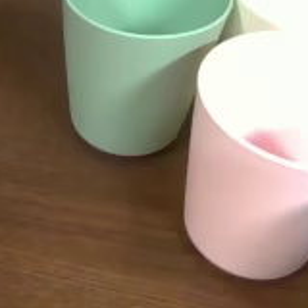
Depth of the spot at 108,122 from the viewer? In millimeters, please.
Around 300 millimetres.
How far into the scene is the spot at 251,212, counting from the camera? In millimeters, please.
Around 241 millimetres.
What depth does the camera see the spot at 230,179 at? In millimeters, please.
Around 234 millimetres.
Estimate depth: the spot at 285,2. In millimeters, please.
Around 315 millimetres.
